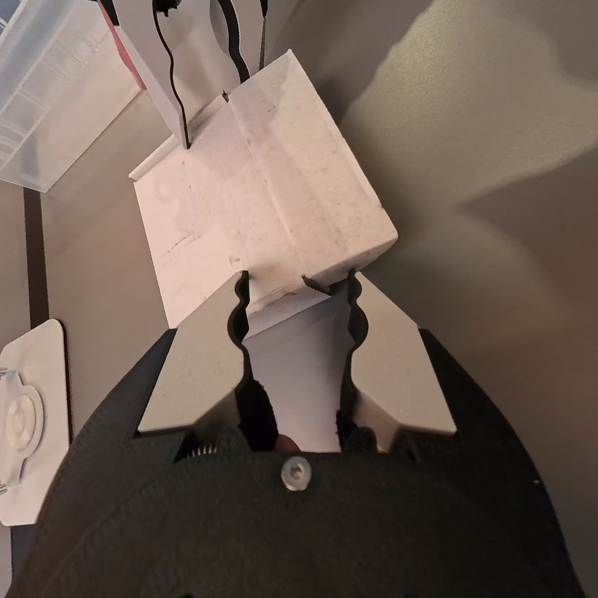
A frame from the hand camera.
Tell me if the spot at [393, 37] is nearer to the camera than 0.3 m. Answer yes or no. Yes
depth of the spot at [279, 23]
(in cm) 23.2 cm
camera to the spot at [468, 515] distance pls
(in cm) 4.4 cm
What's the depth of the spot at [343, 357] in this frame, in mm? 175 mm
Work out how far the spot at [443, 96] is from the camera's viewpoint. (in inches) 6.6 in
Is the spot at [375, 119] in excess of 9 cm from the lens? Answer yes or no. Yes
